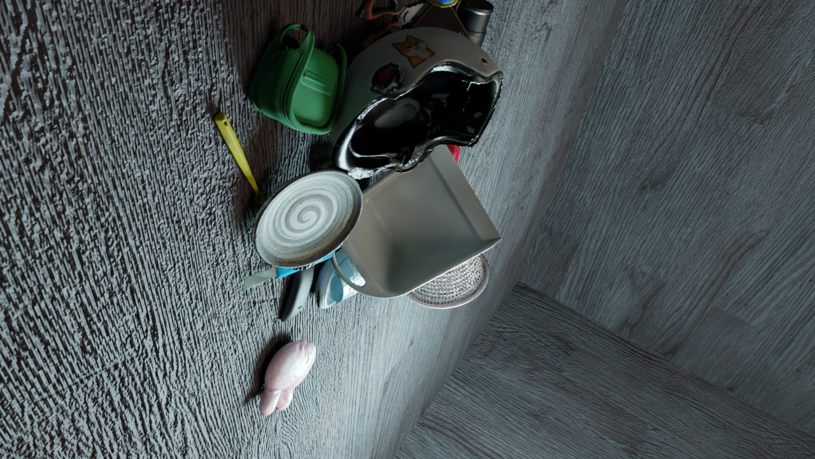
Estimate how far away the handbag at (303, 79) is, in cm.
72.5
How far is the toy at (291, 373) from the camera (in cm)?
112.4
